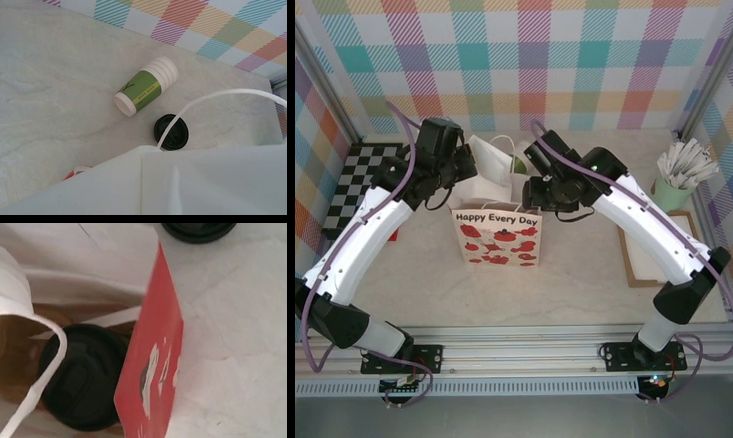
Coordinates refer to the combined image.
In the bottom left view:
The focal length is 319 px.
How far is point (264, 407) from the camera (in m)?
0.335
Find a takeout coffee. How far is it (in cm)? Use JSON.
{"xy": [85, 377], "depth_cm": 24.9}
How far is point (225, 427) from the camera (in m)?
0.345
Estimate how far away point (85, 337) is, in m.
0.250
